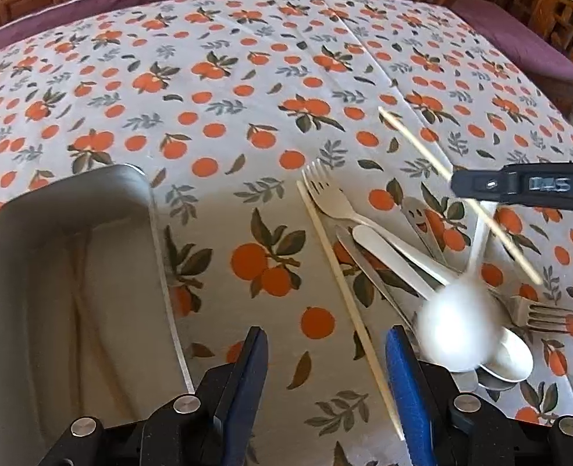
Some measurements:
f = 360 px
(1) What depth does the camera see the spot at pixel 93,45 at?
a. 204mm
b. 405mm
Solution: b.
(2) Of the spot at pixel 451,13 and the spot at pixel 178,324, which lies nearer to the camera?
a. the spot at pixel 178,324
b. the spot at pixel 451,13
Solution: a.
(3) As seen in the photo, which lies farther from the camera: the spot at pixel 513,434 or the spot at pixel 495,333?
a. the spot at pixel 513,434
b. the spot at pixel 495,333
Solution: b.
(4) What's the camera depth reading for the spot at pixel 219,208?
a. 118mm
b. 259mm
Solution: b.
(5) Range to the spot at pixel 91,21?
a. 928mm
b. 457mm
c. 652mm
d. 321mm
Solution: b.
(6) Estimate the distance that separates the spot at pixel 178,324 and the spot at pixel 495,333.
a. 398mm
b. 802mm
c. 197mm
Solution: c.
